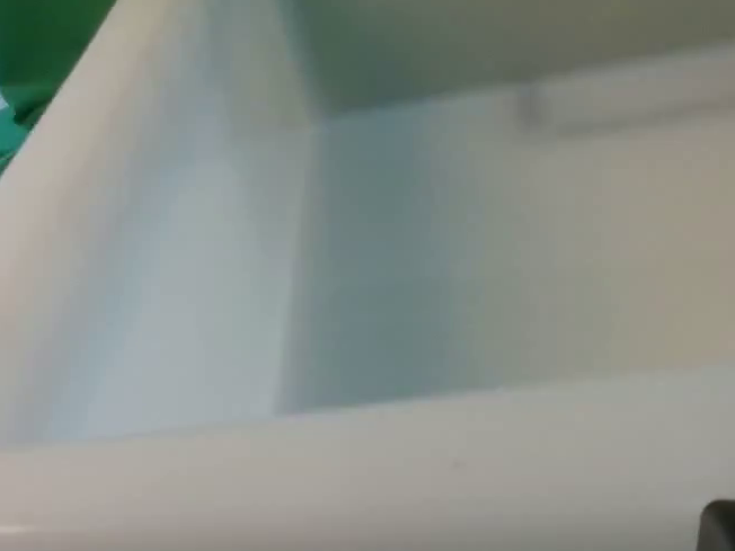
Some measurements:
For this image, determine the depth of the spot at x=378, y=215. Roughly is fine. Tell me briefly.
Depth: 510 millimetres.
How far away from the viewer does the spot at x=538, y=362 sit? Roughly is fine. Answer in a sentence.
It's about 389 millimetres away.
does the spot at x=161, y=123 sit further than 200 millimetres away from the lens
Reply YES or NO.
YES
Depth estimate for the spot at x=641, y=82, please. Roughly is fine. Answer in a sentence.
I'd estimate 594 millimetres.
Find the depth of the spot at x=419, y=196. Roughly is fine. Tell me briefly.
Around 519 millimetres.
